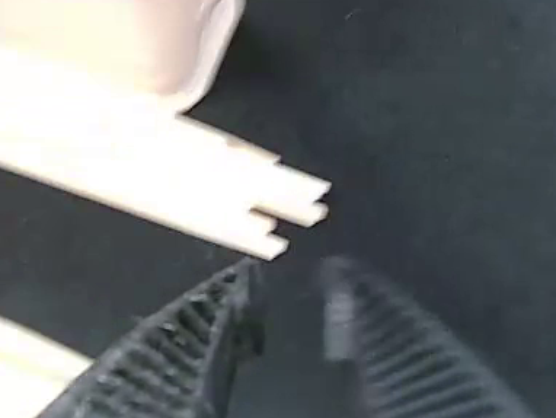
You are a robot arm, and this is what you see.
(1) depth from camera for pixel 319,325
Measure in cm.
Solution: 21.4 cm
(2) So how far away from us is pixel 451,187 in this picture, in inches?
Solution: 9.3 in
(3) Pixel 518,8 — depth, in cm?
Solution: 26.9 cm
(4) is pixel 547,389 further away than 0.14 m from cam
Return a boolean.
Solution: True
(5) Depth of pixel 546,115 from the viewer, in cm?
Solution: 25.1 cm
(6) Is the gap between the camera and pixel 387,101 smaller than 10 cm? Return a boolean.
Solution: False
